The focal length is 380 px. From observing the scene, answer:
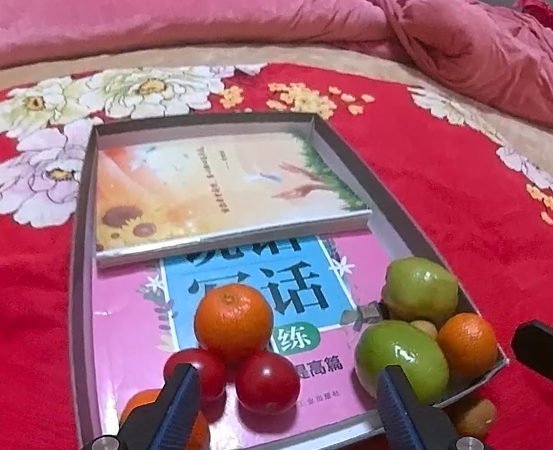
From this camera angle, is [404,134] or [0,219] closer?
[0,219]

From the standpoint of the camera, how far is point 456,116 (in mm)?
478

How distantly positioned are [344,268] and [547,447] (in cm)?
18.9

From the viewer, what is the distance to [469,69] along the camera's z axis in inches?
23.28

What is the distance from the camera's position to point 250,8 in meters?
0.63

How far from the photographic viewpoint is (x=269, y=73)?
48.7cm

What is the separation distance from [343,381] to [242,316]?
6.8cm

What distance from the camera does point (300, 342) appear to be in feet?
0.67

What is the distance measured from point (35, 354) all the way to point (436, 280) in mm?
239

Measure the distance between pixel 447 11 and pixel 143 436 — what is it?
2.394 feet

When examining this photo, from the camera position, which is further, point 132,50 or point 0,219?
point 132,50

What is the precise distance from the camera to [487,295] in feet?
0.83

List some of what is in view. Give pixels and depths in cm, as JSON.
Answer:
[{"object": "grey tray", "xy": [83, 321], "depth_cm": 18.2}]

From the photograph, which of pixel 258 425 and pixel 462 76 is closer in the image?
pixel 258 425

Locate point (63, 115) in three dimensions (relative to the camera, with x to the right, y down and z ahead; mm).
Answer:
(-233, -126, 355)

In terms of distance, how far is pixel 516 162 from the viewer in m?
0.41

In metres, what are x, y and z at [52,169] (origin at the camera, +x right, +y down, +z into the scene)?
(-0.199, -0.056, 0.293)

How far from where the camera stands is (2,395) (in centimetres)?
15.2
